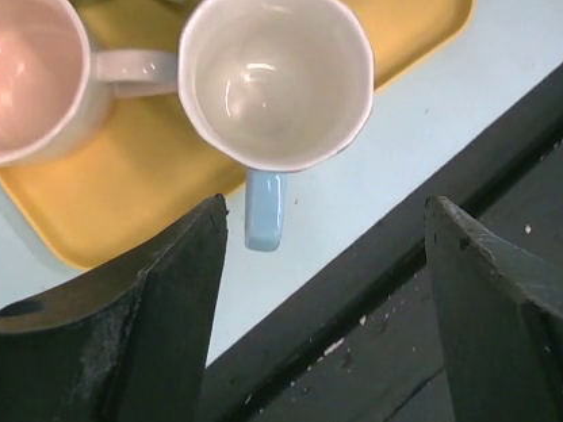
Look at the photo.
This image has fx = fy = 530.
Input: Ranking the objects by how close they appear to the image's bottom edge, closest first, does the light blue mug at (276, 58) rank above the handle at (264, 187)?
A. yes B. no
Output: B. no
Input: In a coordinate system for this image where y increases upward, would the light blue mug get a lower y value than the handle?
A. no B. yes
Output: A. no
